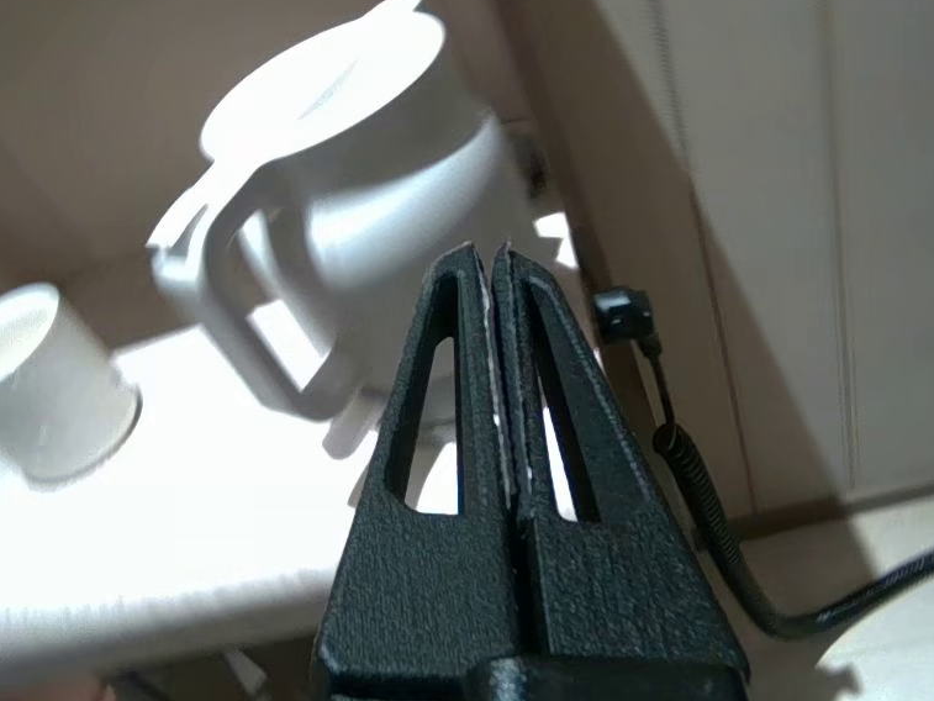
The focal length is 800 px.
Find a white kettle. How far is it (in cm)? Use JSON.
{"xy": [359, 178], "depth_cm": 34.9}
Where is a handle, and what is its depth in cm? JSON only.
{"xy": [233, 190], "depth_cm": 33.3}
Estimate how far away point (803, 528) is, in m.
1.13
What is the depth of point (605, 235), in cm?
78.2
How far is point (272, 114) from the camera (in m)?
0.37
